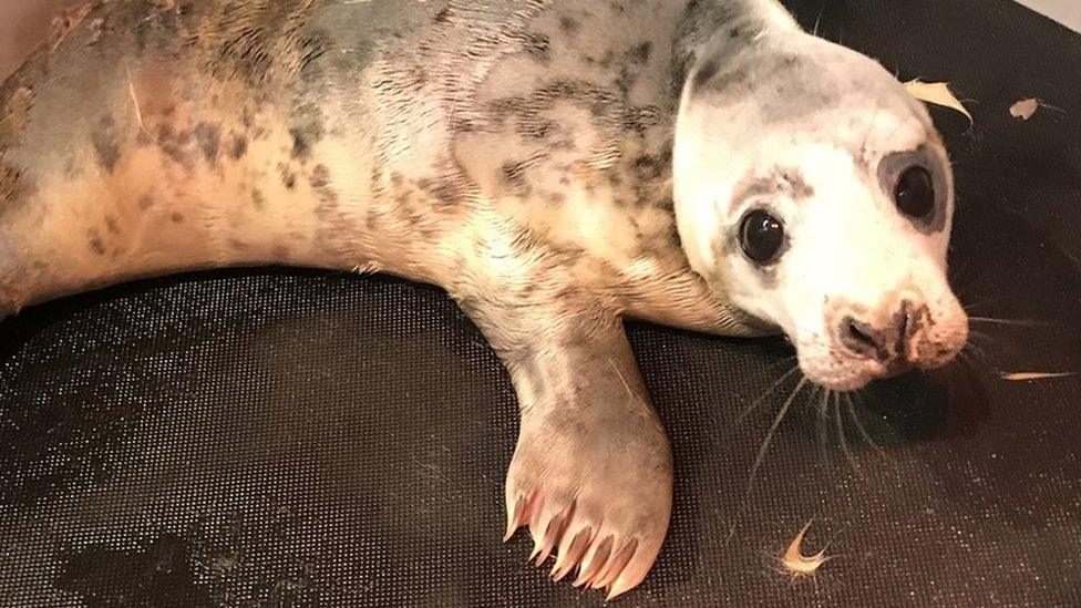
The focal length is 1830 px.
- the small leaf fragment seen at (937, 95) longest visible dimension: 45 mm
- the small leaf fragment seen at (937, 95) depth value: 1057 mm
